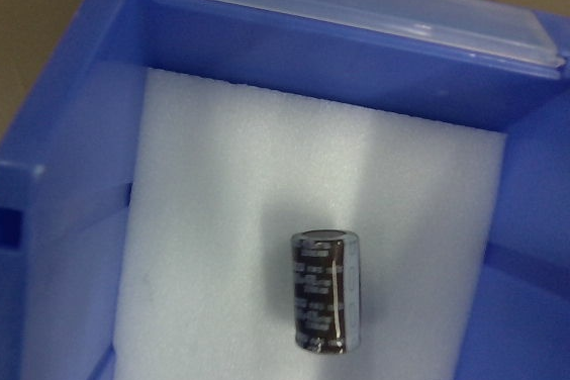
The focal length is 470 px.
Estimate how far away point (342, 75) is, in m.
0.207
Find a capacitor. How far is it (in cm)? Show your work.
Location: (323, 254)
Opposite edges: (294, 292), (359, 291)
Size in the image = √((359 − 294)² + (292 − 291)²) = 65 px
True size ≈ 3.1 cm
Distance from the camera = focal length × true size / size in the image = 470 × 3.1 / 65 = 22.4 cm
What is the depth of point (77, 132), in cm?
13.7
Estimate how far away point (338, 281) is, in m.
0.217
